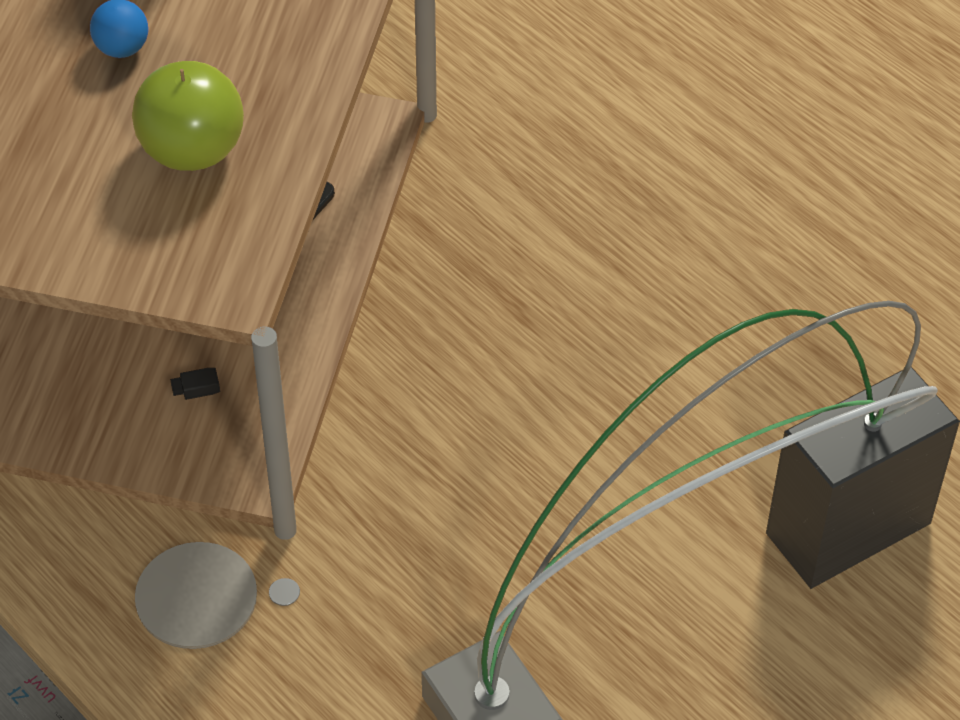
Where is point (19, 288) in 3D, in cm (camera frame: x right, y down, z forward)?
(-31.7, -4.9, 165.4)

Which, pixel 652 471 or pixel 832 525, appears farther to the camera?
pixel 652 471

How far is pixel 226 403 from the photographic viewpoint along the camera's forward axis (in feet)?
6.16

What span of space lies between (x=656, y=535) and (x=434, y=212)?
1.195ft

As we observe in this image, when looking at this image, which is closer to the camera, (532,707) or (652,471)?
(532,707)

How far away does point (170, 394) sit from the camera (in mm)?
1882

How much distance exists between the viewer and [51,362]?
190.1 cm

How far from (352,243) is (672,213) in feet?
0.89

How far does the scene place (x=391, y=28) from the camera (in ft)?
7.03

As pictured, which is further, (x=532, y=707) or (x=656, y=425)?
(x=656, y=425)

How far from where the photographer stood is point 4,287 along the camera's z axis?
1.66 meters

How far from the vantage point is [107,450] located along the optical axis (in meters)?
1.85

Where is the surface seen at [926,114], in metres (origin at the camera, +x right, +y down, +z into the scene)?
(0.388, -0.213, 2.084)

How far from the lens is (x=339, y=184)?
2.01m

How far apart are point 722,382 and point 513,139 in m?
0.55

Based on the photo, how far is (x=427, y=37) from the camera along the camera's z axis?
1993 millimetres

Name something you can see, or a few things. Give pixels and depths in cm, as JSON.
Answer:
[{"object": "plug", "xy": [196, 383], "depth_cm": 187.1}, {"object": "coaster", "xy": [196, 595], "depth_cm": 178.3}]

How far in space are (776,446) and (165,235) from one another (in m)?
0.45
